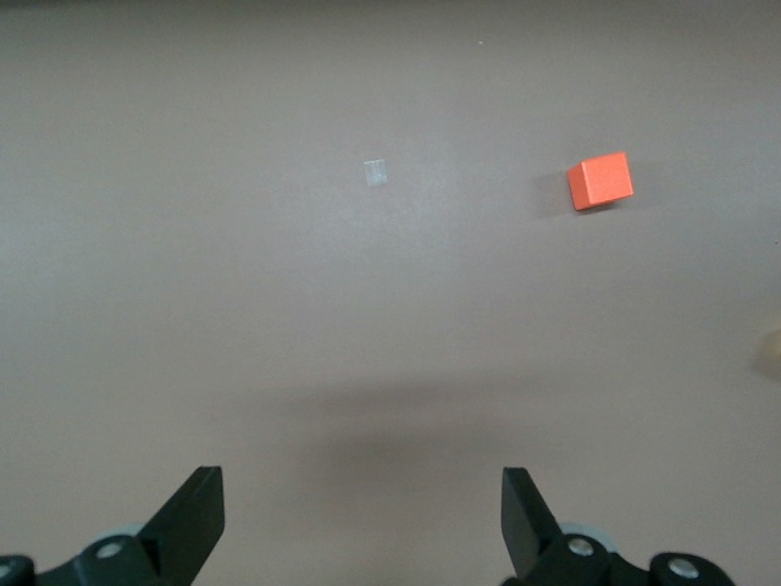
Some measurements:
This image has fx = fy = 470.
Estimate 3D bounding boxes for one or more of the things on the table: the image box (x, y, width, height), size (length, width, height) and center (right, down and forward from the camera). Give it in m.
orange cube: [567, 151, 66, 59]; [0.054, 0.051, 0.046]; [0.237, -0.126, 0.539] m

